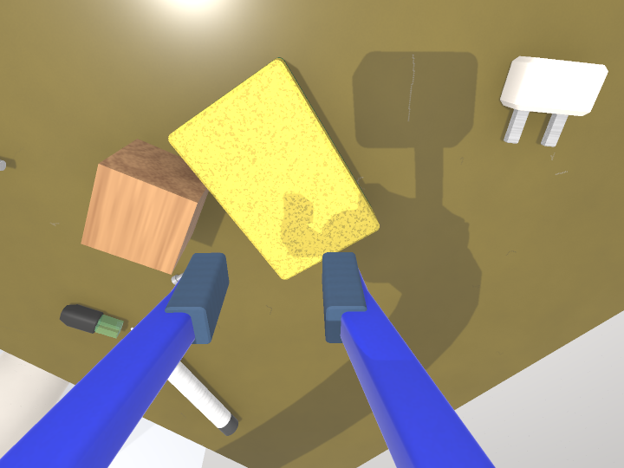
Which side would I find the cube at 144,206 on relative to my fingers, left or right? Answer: Left
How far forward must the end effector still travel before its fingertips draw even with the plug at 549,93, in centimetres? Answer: 10.0 centimetres
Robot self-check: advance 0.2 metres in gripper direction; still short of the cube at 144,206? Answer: No
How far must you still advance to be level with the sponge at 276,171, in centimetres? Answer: 8.8 centimetres
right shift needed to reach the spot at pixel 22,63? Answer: No
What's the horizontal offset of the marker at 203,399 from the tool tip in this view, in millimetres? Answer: Left: 75 millimetres
